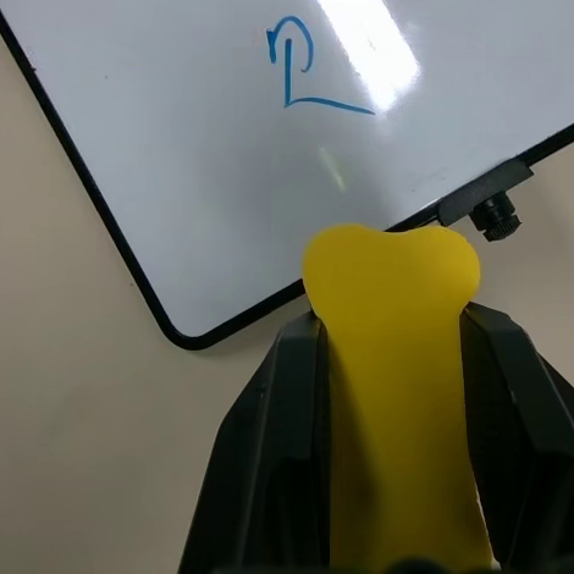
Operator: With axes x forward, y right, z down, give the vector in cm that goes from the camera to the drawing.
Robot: (16.6, -1.6, -9.0)
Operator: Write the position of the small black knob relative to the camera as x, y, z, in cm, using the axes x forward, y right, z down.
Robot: (15.9, 5.0, -2.0)
